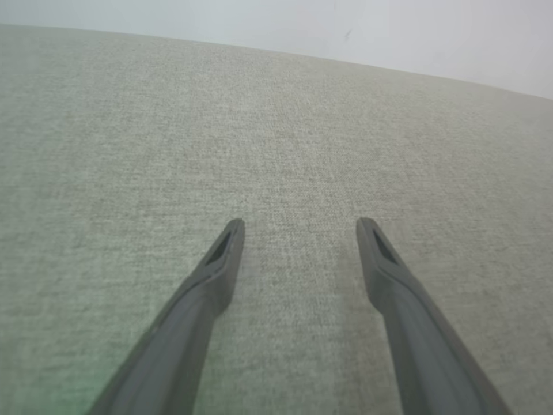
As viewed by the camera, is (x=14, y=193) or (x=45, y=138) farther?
(x=45, y=138)

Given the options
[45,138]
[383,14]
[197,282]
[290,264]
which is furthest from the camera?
[383,14]

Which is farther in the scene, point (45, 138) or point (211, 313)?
point (45, 138)

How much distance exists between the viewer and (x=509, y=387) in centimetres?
8.3

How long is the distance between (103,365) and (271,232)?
6.5 centimetres

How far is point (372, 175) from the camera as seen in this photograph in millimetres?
141

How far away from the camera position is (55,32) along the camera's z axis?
0.776 ft

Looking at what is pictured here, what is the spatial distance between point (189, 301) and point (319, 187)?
0.259ft

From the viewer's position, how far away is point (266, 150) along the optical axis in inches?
5.64

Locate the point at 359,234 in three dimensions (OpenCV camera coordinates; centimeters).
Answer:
(3.1, 1.0, 10.0)

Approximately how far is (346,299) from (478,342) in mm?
51

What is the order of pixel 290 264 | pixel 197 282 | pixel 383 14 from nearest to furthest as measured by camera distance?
pixel 197 282, pixel 290 264, pixel 383 14

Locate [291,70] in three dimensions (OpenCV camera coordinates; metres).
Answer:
(0.013, -0.114, 0.234)

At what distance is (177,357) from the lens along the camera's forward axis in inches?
2.42

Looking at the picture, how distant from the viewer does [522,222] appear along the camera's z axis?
135 mm

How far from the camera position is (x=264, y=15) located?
433 millimetres

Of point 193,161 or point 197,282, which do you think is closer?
point 197,282

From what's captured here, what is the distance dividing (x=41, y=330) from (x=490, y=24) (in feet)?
2.326

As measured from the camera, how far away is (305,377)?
78 millimetres

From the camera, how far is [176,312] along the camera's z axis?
0.070 m

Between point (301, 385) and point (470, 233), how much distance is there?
10.5 centimetres

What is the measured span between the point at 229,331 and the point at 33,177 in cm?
10.0

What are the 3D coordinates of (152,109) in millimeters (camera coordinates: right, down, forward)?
(-66, -53, 156)
